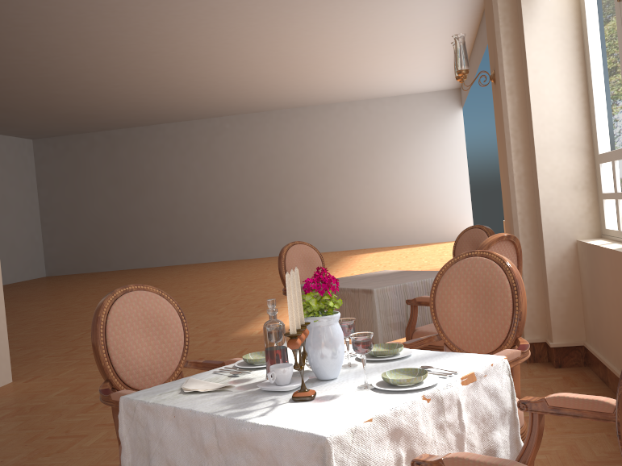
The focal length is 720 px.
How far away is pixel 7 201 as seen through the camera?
1926 cm

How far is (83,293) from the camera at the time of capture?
44.7 ft

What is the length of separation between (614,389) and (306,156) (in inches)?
629

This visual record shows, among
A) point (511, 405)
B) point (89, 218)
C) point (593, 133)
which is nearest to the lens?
point (511, 405)

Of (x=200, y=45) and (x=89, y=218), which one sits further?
(x=89, y=218)

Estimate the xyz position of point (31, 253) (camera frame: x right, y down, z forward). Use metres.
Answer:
(-7.88, 0.58, 20.18)

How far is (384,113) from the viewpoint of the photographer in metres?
19.1

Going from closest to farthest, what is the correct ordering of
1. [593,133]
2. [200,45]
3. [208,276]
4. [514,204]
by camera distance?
1. [593,133]
2. [514,204]
3. [200,45]
4. [208,276]

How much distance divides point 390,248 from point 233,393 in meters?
16.6

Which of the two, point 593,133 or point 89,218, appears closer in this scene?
point 593,133

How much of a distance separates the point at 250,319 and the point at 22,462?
440cm

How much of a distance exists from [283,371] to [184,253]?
18.6 meters

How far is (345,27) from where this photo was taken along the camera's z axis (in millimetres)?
11322

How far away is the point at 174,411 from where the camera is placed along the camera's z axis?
1.82 meters

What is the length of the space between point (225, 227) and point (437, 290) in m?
17.4

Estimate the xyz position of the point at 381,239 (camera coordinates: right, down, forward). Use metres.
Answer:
(1.89, 0.18, 19.25)

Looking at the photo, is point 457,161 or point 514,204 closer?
point 514,204

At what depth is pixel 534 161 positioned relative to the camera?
4.56 m

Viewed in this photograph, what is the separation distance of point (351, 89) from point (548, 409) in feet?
52.3

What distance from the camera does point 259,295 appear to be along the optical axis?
34.1 ft

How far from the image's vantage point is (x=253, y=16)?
10.2 metres

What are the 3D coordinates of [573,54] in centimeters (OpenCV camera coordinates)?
(164, -111, 443)

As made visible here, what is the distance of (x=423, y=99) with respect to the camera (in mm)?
18908
